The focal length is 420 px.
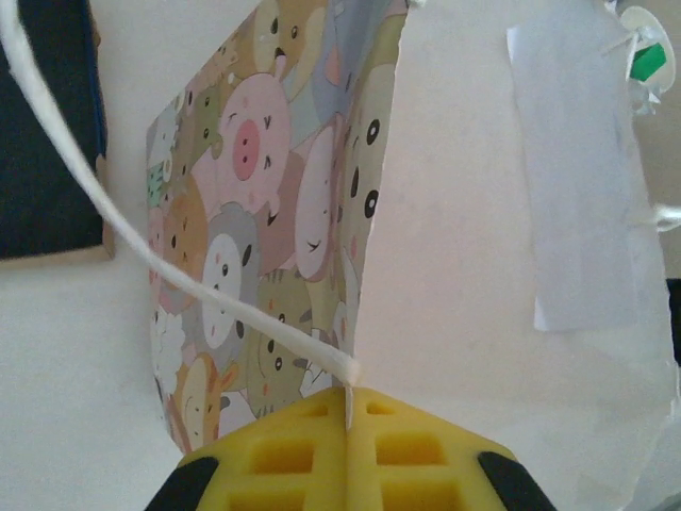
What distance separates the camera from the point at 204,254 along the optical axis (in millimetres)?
189

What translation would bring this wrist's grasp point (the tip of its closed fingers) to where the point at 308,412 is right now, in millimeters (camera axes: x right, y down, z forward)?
(-8, -5, -14)

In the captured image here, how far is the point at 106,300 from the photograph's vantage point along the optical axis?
1.008ft

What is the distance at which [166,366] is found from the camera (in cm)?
23.7

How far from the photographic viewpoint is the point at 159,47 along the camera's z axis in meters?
0.35

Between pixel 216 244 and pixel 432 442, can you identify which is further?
pixel 216 244

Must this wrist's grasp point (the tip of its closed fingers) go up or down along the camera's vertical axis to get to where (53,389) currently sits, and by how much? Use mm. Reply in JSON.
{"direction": "down", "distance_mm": 58}

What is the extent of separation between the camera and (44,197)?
285mm

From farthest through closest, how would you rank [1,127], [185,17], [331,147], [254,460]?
[185,17]
[1,127]
[331,147]
[254,460]

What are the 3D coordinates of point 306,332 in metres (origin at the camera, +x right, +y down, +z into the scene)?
(-0.010, 0.022, 0.117)

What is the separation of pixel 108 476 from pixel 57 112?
10.29 inches

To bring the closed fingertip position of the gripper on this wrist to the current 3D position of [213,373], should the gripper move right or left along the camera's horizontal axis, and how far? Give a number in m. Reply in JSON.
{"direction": "left", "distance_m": 0.056}

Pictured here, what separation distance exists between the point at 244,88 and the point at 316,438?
14.1cm

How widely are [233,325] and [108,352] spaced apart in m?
0.20

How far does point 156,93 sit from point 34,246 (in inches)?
6.00

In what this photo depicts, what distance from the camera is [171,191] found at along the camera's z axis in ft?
0.78

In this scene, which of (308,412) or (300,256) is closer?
(308,412)

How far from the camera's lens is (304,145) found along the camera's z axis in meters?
0.13

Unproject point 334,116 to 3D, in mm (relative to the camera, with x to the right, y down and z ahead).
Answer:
(-2, -38, 114)

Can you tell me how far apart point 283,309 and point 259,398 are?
3.5cm

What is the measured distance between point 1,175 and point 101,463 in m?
0.21

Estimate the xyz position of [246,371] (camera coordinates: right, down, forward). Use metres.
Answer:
(-0.034, 0.042, 0.151)

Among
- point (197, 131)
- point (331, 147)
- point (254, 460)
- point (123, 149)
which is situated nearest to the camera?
point (254, 460)

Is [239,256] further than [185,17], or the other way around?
[185,17]

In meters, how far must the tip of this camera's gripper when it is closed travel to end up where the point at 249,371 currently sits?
0.07

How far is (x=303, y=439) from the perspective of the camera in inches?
2.79

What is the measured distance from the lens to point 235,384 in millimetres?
157
